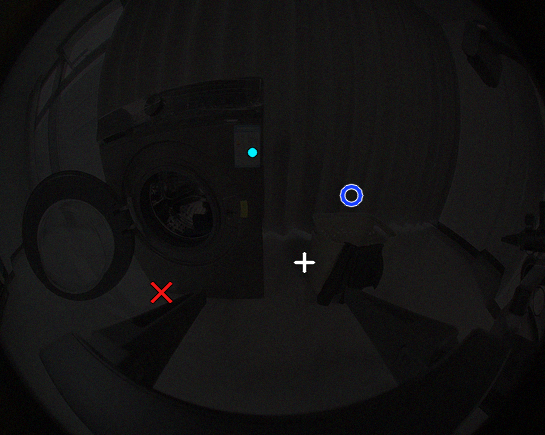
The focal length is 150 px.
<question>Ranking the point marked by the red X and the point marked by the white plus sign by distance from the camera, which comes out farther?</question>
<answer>point marked by the white plus sign</answer>
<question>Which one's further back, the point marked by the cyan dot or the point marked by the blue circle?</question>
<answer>point marked by the blue circle</answer>
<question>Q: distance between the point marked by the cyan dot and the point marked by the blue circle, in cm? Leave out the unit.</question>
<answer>93.9</answer>
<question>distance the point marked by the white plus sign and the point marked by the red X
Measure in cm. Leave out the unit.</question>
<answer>86.5</answer>
